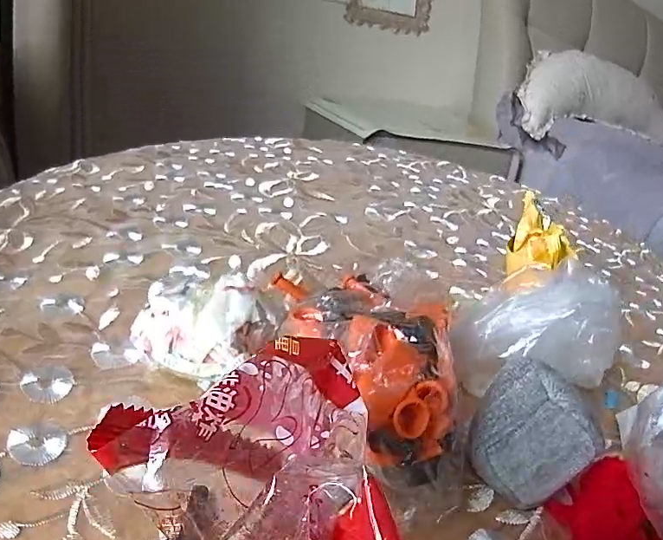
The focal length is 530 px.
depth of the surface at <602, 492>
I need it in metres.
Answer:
0.173
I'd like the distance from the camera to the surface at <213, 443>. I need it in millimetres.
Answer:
80
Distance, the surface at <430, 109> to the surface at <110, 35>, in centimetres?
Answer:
91.3
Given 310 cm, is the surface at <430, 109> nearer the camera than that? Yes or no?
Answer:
Yes.
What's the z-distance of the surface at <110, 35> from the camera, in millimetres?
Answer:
1152
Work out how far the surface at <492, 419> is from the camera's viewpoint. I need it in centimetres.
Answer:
18.7
